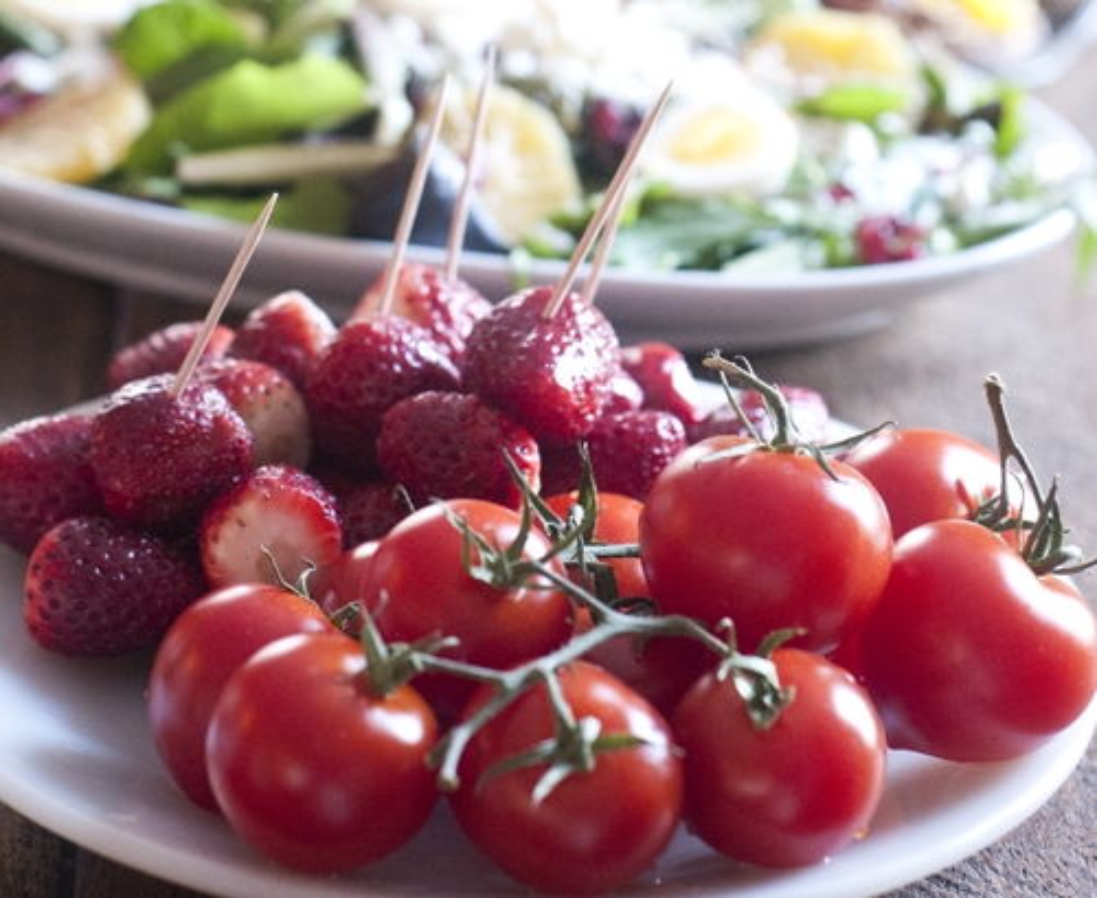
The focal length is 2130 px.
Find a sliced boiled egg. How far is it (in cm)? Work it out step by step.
Pixel: (722, 146)
Edges: (641, 156), (797, 135)
Span in pixels = √((797 − 641)² + (156 − 135)²) = 157 px
Physical span ≈ 5.4 cm
Distance from the camera = focal length × physical span / span in pixels = 2130 × 5.4 / 157 = 73.3 cm
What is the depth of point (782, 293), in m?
0.577
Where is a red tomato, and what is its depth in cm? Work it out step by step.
Pixel: (764, 543)
Edges: (641, 517), (887, 569)
Span in pixels = √((887 − 641)² + (569 − 517)²) = 251 px
Physical span ≈ 4.0 cm
Distance from the camera = focal length × physical span / span in pixels = 2130 × 4.0 / 251 = 33.9 cm
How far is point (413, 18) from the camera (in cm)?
81.1
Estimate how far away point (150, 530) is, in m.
0.397
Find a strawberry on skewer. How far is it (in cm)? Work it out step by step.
Pixel: (551, 341)
Edges: (521, 420), (665, 91)
Span in pixels = √((665 − 521)² + (420 − 91)²) = 359 px
Physical span ≈ 6.7 cm
Distance from the camera = focal length × physical span / span in pixels = 2130 × 6.7 / 359 = 39.8 cm
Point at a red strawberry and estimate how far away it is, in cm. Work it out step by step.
Pixel: (104, 587)
Edges: (27, 593), (205, 582)
Span in pixels = √((205 − 27)² + (593 − 582)²) = 178 px
Physical span ≈ 3.2 cm
Distance from the camera = focal length × physical span / span in pixels = 2130 × 3.2 / 178 = 38.3 cm
